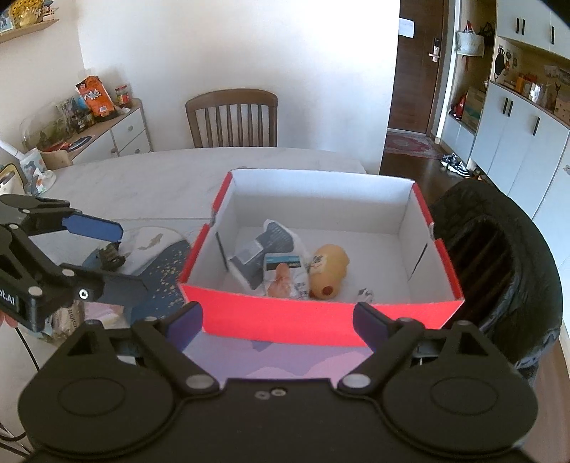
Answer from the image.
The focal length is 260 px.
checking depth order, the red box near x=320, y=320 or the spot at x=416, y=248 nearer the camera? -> red box near x=320, y=320
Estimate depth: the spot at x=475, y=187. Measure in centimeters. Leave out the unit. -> 53.2
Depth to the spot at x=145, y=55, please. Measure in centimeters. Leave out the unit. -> 95.9
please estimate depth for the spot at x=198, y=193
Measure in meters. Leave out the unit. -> 0.536
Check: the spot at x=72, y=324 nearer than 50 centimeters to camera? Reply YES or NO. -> YES
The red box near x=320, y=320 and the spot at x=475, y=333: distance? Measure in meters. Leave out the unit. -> 0.184
